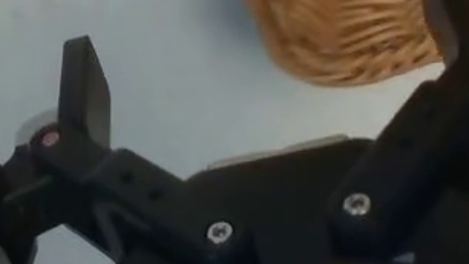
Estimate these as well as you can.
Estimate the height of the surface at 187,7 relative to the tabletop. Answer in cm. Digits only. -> 0.0
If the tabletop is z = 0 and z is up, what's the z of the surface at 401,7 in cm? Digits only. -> 3.8
